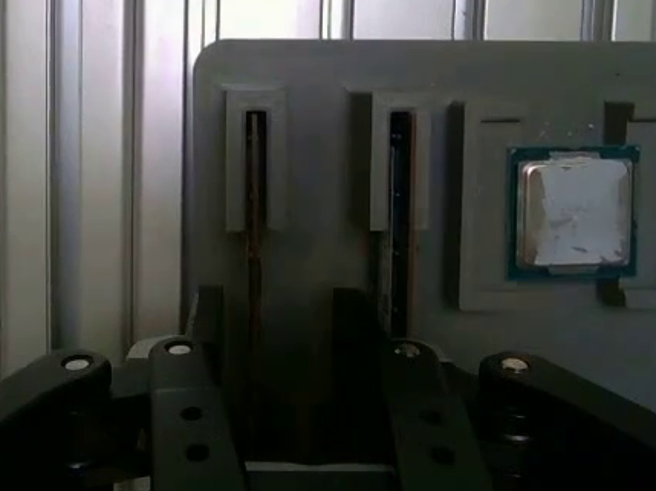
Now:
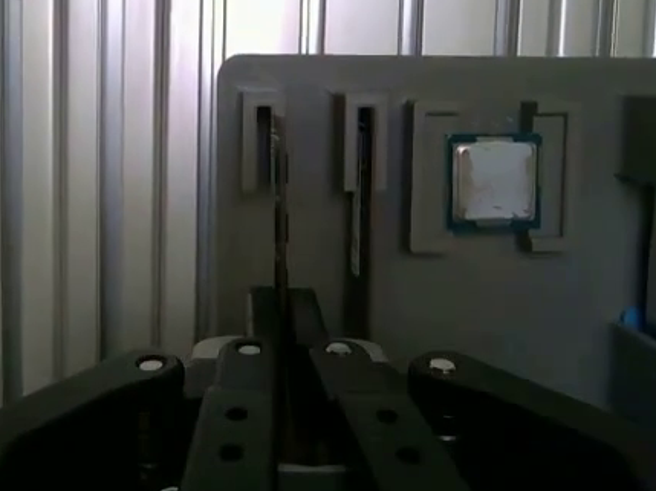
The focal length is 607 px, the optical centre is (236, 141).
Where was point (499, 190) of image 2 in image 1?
[582, 225]
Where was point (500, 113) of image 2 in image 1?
[581, 119]
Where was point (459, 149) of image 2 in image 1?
[526, 168]
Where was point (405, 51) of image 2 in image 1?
[460, 32]
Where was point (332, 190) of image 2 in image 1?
[349, 226]
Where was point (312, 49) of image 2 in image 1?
[336, 31]
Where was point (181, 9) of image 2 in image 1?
out of view
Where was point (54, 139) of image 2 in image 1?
out of view
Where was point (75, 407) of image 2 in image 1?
on the gripper
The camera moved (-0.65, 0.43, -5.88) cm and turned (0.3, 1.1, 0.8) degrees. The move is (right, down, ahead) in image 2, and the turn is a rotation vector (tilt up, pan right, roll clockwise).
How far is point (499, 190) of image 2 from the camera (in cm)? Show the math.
Match in image 1: (582, 225)
Lens distortion: small
Corrected for the turn = (582, 225) rotated by (-0.3, -1.1, -0.8) degrees = (568, 223)
Shift in x = 568 - 499 = 69 px
Pixels from centre = 568 - 236 = 332 px
Depth = (focal length * move right - pixels from centre * move ahead) / shift = (607 * (-0.65) - 332 * (-5.88)) / 69 = (-394.55 - (-1952.16)) / 69 = 1557.61 / 69 = 22.6 cm
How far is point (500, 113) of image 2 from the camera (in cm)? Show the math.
Match in image 1: (581, 119)
Lens distortion: small
Corrected for the turn = (581, 119) rotated by (-0.3, -1.1, -0.8) degrees = (565, 118)
Shift in x = 565 - 500 = 65 px
Pixels from centre = 565 - 236 = 329 px
Depth = (focal length * move right - pixels from centre * move ahead) / shift = (607 * (-0.65) - 329 * (-5.88)) / 65 = (-394.55 - (-1934.52)) / 65 = 1539.97 / 65 = 23.7 cm
